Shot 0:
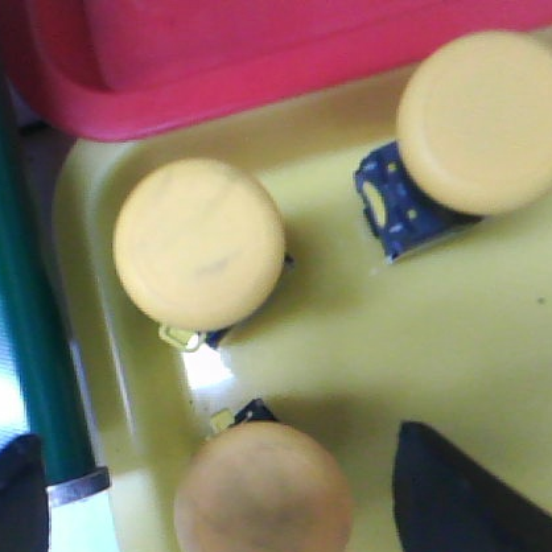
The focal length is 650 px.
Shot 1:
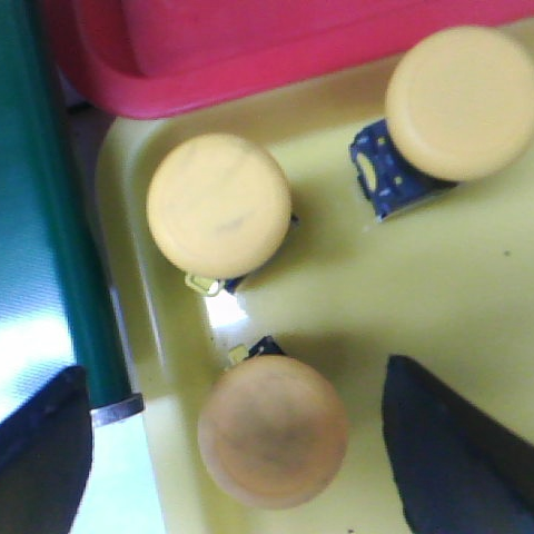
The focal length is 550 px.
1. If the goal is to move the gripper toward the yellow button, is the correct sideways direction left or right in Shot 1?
right
